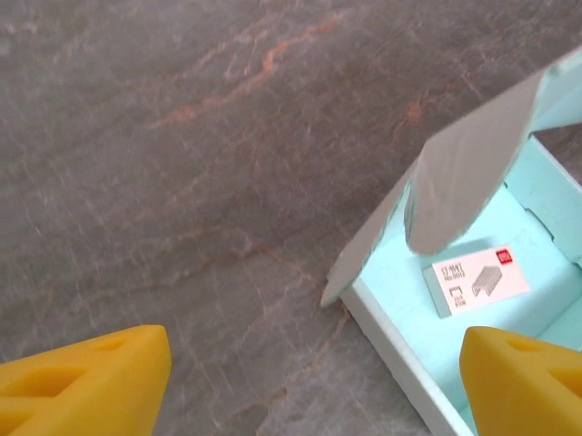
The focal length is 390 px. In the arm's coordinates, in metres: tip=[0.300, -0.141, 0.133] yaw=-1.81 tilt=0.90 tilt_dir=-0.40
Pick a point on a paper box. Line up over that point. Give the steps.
Paper box: pixel (484, 188)
Going straight down, the gripper lands at: (273, 363)
Error right in the picture: about 0.024 m
Error up in the picture: about 0.023 m
Picture right, in the arm's axes = (cos(yaw), sin(yaw)) = (cos(-1.81), sin(-1.81)) = (-0.237, -0.972)
Picture up, in the arm's axes = (-sin(yaw), cos(yaw)) = (0.972, -0.237)
Move = error right * picture right + error up * picture up = 0.024 * (-0.237, -0.972) + 0.023 * (0.972, -0.237) = (0.017, -0.029) m
New position = tip + move = (0.300, -0.141) + (0.017, -0.029) = (0.317, -0.170) m
Length of the move = sqrt(0.017^2 + (-0.029)^2) = 0.034 m
Lined up before moving (within 0.02 m)? 0.034 >= 0.02, so no
